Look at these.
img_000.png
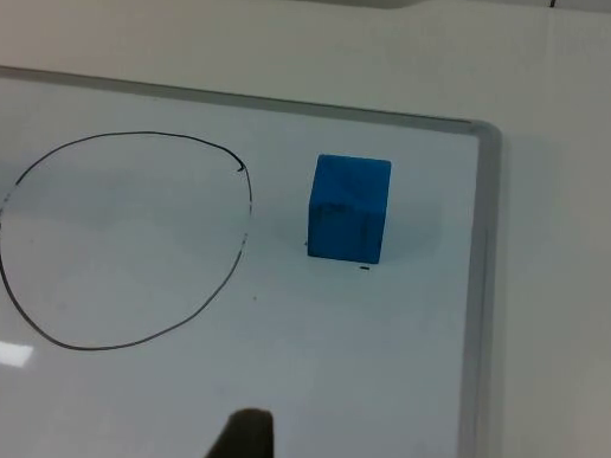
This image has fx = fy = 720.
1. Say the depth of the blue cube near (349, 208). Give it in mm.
448
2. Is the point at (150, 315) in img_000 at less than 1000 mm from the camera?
Yes
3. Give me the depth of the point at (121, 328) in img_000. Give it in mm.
449
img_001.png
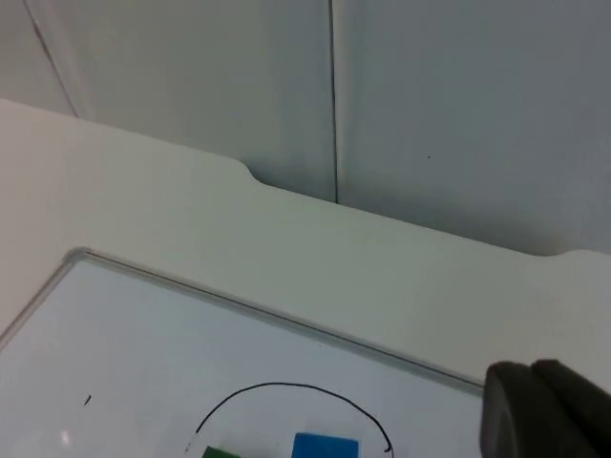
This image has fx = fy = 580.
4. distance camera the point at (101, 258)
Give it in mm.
662
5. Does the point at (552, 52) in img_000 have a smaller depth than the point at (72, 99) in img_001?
Yes
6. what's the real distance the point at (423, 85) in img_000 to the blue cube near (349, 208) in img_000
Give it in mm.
221
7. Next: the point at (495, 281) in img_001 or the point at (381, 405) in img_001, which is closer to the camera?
point at (381, 405) in img_001
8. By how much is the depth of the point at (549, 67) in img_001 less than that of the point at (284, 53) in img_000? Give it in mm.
175
